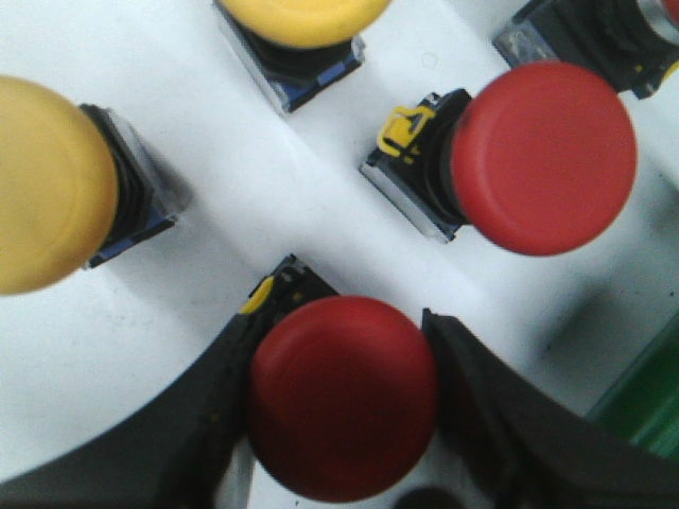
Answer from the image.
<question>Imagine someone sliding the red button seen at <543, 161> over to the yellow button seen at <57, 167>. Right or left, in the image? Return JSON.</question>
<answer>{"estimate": "left"}</answer>
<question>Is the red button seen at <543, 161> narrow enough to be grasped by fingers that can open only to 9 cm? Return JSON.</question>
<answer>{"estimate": true}</answer>
